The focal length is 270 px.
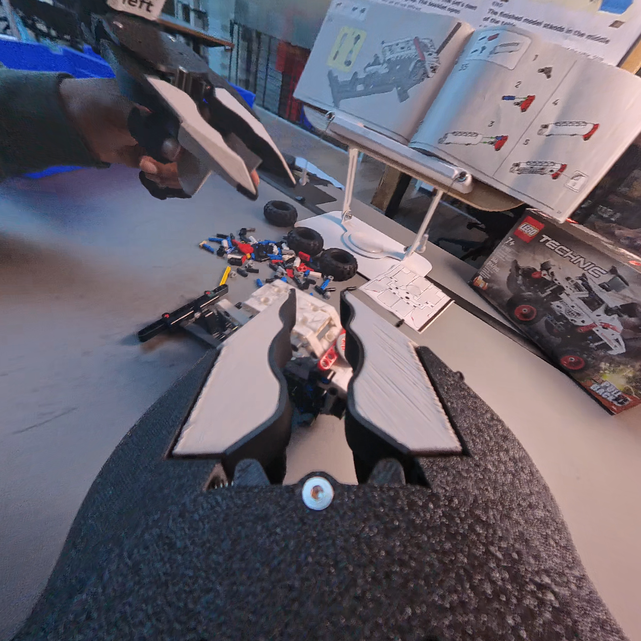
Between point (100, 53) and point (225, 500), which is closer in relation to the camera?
point (225, 500)

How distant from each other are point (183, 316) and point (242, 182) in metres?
0.133

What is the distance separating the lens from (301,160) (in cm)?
83.1

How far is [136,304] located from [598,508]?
18.46 inches

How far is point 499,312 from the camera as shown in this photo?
45.0 centimetres

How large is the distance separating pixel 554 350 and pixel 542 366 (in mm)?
34

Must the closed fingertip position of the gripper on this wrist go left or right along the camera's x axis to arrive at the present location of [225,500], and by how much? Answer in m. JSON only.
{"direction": "left", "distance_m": 0.018}

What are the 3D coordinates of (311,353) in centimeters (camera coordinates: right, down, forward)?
(-0.6, 2.2, 17.5)

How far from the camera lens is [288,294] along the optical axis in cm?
12.6

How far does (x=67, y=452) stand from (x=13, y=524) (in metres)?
0.037

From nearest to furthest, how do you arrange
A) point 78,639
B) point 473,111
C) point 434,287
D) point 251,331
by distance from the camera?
point 78,639, point 251,331, point 473,111, point 434,287

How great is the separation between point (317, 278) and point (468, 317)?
9.43 inches

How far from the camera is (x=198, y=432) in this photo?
6.7 cm

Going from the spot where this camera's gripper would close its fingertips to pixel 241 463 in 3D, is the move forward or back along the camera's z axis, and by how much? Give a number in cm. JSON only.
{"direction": "back", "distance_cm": 9.3}

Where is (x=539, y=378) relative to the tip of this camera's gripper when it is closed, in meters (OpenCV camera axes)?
(0.286, 0.090, 0.200)

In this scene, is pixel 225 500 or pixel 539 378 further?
pixel 539 378

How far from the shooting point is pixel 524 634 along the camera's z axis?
3.7cm

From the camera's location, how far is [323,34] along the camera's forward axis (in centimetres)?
36.1

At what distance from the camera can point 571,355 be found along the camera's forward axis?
36.7 centimetres

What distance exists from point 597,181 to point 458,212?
364.6 cm

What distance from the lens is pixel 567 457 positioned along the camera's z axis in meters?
0.273

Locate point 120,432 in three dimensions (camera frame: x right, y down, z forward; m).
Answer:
(-0.138, 0.077, 0.185)

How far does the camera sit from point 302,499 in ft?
0.167

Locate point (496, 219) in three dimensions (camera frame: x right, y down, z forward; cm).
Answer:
(126.3, -72.6, 193.2)

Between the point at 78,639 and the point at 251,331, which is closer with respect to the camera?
the point at 78,639

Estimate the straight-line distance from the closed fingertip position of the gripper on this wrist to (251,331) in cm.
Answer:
6.0

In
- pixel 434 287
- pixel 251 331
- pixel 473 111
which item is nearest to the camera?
pixel 251 331
